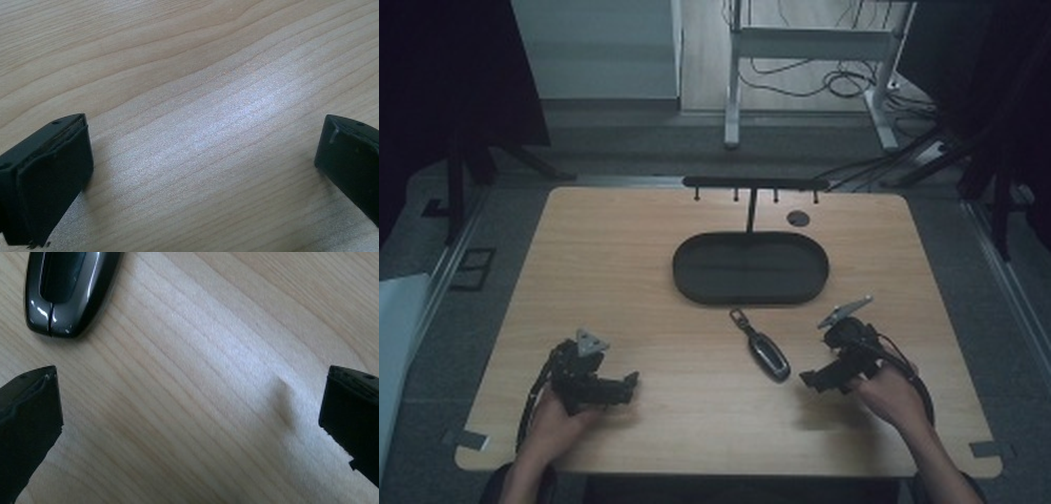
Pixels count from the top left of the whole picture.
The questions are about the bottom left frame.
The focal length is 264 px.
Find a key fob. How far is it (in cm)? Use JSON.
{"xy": [74, 270], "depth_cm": 11.1}
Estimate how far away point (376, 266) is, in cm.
12.1
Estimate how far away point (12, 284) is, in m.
0.130
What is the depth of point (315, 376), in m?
0.114
